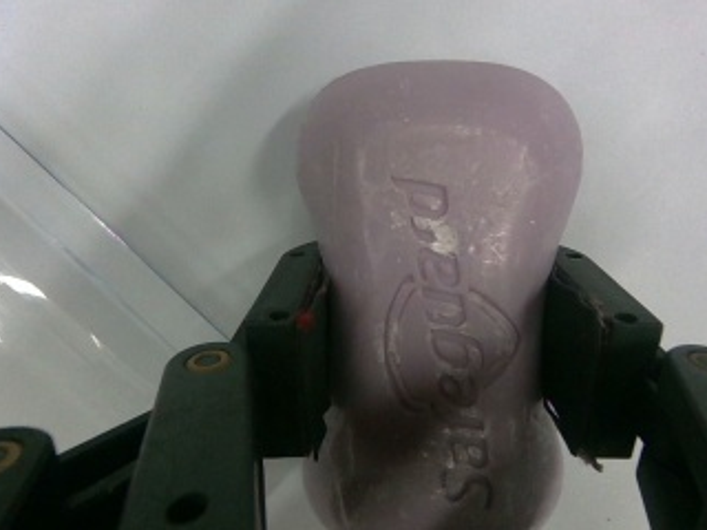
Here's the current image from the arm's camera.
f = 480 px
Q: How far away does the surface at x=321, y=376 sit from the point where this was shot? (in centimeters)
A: The surface at x=321, y=376 sits about 8.0 cm away.
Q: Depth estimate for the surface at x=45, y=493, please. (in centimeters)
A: I'd say 5.6 cm.
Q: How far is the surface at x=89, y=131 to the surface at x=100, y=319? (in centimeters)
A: Estimated: 4.3 cm.
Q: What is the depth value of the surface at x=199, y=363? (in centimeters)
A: That's 7.0 cm.
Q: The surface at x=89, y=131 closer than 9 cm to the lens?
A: No
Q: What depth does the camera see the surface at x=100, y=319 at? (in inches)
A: The camera is 4.6 in from the surface at x=100, y=319.
